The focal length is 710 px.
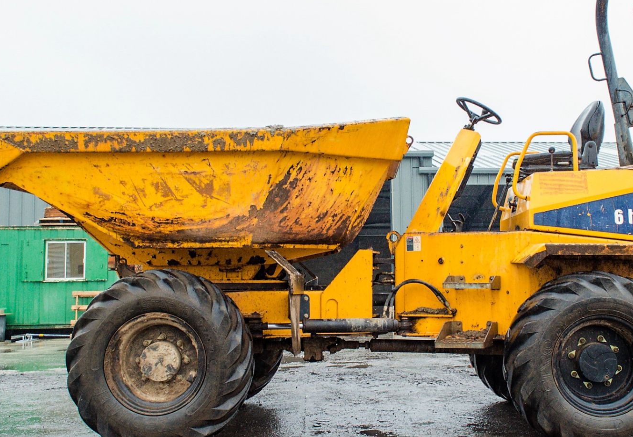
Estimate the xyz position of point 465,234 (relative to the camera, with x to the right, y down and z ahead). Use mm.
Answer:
(1130, 120, 5350)

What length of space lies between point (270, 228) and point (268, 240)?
0.11 metres

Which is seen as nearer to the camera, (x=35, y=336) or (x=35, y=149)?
(x=35, y=149)

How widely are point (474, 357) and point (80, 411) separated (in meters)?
3.59

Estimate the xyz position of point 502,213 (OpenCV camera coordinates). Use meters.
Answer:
(1.62, -0.04, 6.12)

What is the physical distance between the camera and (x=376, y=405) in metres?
6.48

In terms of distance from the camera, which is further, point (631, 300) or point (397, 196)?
point (397, 196)

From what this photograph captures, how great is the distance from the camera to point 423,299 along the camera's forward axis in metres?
5.42

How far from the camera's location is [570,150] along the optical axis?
17.6ft

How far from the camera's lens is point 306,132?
480cm

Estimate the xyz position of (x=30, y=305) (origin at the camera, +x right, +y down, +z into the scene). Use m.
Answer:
(-5.97, 1.82, 15.36)

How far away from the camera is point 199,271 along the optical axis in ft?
18.5

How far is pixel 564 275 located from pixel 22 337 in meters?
12.4

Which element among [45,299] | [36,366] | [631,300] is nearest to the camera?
[631,300]

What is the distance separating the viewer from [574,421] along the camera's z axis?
458cm

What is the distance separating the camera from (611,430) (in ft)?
15.0

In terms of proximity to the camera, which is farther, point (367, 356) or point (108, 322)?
point (367, 356)

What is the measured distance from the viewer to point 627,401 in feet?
15.3

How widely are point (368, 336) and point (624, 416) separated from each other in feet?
6.30

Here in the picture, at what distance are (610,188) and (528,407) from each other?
66.6 inches

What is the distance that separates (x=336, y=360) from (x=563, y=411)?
584cm

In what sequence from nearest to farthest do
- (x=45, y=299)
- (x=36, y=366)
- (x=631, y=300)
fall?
1. (x=631, y=300)
2. (x=36, y=366)
3. (x=45, y=299)

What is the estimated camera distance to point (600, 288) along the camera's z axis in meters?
4.72
